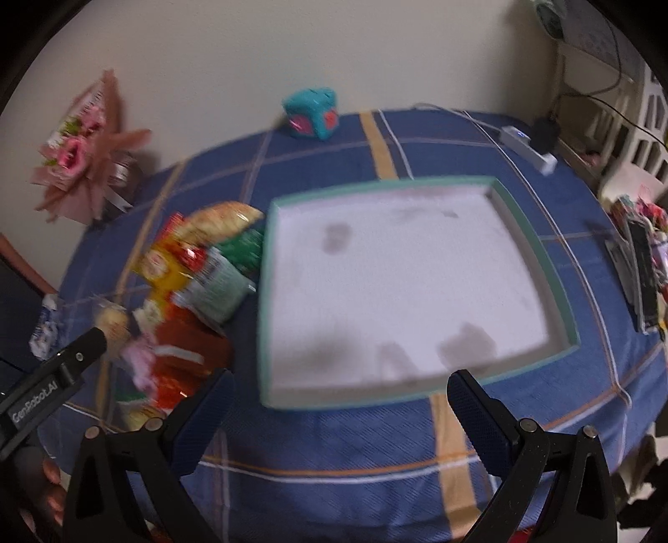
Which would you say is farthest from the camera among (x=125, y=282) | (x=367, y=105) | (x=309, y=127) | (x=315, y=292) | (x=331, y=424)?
(x=367, y=105)

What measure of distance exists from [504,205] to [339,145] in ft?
0.901

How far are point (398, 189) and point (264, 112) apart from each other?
14.80 inches

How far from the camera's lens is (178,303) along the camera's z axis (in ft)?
0.709

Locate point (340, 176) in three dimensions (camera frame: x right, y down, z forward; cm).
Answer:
(0.4, -16.6, 33.5)

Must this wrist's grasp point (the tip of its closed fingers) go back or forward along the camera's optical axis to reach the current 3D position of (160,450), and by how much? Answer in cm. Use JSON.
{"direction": "back", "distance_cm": 7.8}

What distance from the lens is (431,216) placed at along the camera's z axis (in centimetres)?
27.9

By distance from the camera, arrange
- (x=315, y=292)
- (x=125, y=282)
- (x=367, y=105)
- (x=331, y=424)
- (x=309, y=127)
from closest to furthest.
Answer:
(x=331, y=424), (x=315, y=292), (x=125, y=282), (x=309, y=127), (x=367, y=105)

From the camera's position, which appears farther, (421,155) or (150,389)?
(421,155)

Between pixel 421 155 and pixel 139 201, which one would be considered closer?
pixel 421 155

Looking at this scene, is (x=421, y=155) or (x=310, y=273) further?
(x=421, y=155)

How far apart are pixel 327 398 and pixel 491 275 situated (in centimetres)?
20.1

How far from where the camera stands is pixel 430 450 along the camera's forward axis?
0.169 meters

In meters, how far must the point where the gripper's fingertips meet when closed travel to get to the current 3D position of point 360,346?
0.093

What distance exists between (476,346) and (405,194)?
0.193 meters

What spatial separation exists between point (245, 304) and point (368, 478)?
0.204 metres

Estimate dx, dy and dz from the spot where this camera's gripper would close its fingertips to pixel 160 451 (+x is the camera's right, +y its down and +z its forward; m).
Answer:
(-0.051, 0.008, -0.080)

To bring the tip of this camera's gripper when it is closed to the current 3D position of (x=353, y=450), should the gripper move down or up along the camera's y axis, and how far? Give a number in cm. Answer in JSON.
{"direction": "down", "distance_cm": 8.8}

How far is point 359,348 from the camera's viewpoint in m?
0.219

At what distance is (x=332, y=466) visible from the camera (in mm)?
173

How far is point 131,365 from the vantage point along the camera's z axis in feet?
0.669

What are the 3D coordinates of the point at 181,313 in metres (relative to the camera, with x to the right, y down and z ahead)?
(-0.156, 0.019, 0.222)

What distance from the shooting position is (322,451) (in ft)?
0.591

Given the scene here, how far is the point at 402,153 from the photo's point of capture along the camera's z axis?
1.134 feet

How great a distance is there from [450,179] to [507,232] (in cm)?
9.5

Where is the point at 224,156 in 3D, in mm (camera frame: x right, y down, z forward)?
(-233, -284, 435)

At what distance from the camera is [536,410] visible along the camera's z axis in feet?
0.537
